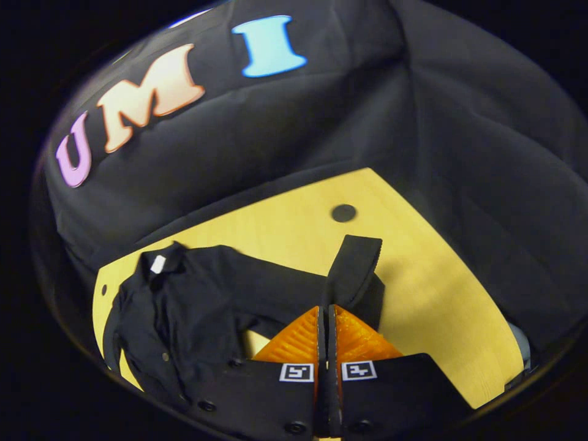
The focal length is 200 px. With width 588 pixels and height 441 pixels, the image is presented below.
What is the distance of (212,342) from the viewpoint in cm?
24.7

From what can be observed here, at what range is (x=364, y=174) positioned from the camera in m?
0.512

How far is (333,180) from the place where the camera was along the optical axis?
520 millimetres

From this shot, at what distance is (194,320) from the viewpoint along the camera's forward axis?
0.281m

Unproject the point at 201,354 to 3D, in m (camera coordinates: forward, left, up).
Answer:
(0.227, 0.161, -0.234)

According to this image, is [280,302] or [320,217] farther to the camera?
[320,217]

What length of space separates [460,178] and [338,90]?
21.35 inches

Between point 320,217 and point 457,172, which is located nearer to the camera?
point 320,217

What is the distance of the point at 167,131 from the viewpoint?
439mm

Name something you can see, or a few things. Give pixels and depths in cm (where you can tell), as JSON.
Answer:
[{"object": "sleeve", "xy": [355, 269]}, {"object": "garment", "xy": [177, 306], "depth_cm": 30.8}, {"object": "table", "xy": [422, 294], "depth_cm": 23.2}]

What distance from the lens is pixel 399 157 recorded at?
2.330 feet

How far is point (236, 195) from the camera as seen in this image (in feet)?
2.151

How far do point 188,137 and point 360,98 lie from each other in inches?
21.00

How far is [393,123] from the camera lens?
1.959 ft

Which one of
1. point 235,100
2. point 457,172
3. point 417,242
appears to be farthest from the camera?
point 457,172

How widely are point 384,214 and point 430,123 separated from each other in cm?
52.5

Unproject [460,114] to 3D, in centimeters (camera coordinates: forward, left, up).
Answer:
(38.5, -49.6, 41.0)

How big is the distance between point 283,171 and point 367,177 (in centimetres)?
27.5
